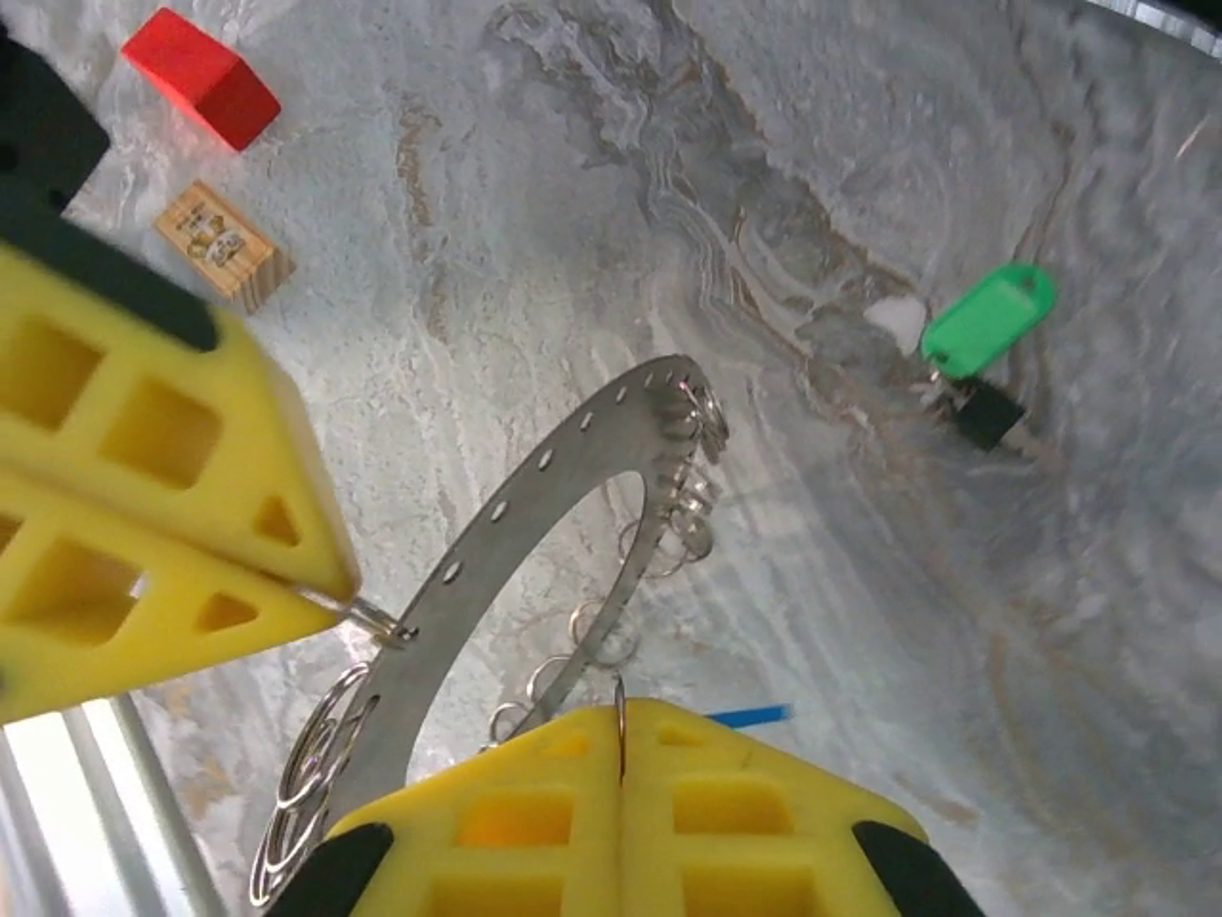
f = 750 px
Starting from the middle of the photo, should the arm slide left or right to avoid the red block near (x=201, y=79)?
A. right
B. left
A. right
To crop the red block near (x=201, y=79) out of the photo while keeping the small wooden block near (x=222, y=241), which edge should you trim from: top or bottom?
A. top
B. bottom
A. top
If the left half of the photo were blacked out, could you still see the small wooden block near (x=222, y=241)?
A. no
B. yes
A. no
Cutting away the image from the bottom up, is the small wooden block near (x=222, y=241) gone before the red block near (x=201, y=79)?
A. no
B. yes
B. yes
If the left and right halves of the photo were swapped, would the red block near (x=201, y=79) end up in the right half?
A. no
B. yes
B. yes
